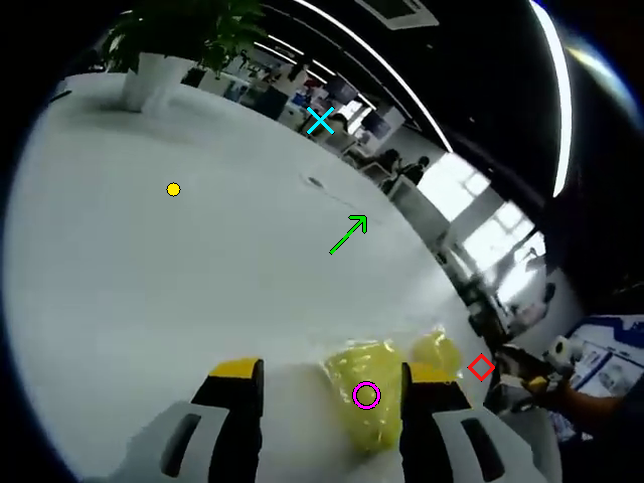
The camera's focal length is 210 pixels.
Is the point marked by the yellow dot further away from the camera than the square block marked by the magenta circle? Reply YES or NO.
YES.
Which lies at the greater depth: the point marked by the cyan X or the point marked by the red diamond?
point marked by the cyan X
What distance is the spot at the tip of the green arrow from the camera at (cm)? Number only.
54.4
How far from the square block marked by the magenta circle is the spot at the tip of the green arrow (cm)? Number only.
47.3
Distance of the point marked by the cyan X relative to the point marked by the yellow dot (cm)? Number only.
310.3
